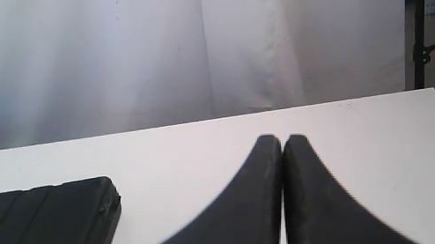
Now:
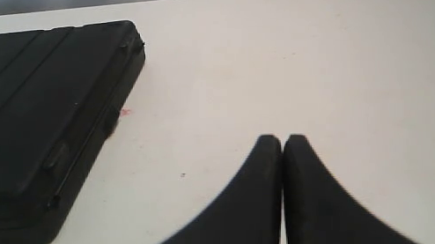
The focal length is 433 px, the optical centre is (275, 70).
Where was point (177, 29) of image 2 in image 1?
[151, 168]
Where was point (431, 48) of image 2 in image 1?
[389, 189]
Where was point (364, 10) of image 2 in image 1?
[326, 142]
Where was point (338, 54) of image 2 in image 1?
hidden
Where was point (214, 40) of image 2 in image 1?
[188, 181]
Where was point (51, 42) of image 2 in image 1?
[31, 206]
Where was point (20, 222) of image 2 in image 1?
out of view
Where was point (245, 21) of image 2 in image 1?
[217, 157]
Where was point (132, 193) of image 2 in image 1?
out of view
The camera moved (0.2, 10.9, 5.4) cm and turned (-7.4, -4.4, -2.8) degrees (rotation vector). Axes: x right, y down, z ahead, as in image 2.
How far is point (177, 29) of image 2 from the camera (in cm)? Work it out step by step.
Same point in image 1: (151, 168)
Lens distortion: small
With the camera's turn undone = (151, 168) rotated by (7.4, 4.4, 2.8) degrees = (185, 104)
Disparity in y = 104 − 29 = 75 px
Pixels from centre = 104 − 70 = 34 px
Depth = (focal length × move down − pixels from centre × move ahead) / disparity = (433 × 10.9 − 34 × 5.4) / 75 = (4719.7 − 183.6) / 75 = 4536.1 / 75 = 60.5 cm
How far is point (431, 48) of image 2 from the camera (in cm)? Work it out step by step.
Same point in image 1: (389, 189)
Lens distortion: small
With the camera's turn undone = (389, 189) rotated by (7.4, 4.4, 2.8) degrees = (417, 139)
Disparity in y = 139 − 48 = 91 px
Pixels from centre = 139 − 70 = 69 px
Depth = (focal length × move down − pixels from centre × move ahead) / disparity = (433 × 10.9 − 69 × 5.4) / 91 = (4719.7 − 372.6) / 91 = 4347.1 / 91 = 47.8 cm
